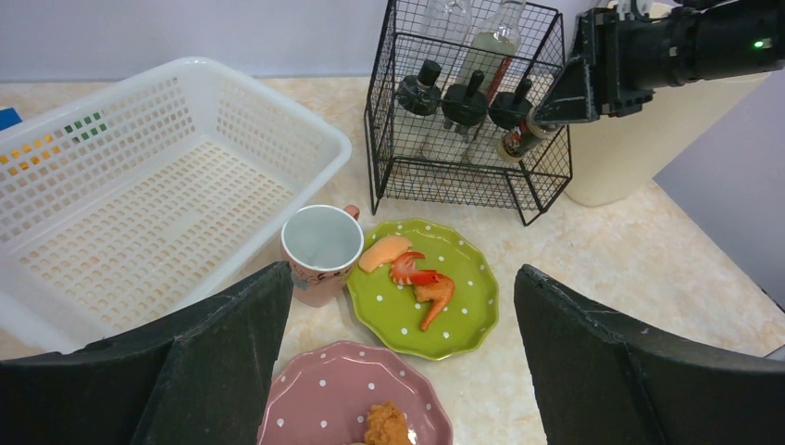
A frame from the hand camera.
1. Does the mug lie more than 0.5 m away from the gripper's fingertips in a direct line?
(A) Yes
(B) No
(B)
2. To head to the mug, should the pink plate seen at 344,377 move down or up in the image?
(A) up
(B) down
(A)
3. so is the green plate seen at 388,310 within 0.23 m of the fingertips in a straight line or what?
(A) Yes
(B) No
(B)
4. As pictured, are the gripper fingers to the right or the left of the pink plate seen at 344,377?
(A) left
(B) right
(B)
